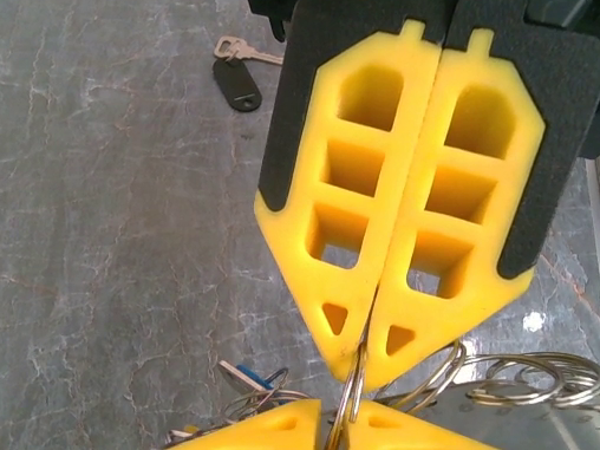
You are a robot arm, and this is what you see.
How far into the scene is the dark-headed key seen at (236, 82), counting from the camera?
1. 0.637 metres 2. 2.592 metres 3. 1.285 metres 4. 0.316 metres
4
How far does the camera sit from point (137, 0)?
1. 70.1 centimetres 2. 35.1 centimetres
2
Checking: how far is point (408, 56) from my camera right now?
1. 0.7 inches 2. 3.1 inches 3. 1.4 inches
2
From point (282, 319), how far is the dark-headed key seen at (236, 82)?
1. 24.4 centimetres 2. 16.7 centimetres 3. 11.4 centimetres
2
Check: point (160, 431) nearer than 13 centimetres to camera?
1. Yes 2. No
2
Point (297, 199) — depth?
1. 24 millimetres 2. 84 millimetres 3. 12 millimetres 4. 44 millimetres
2
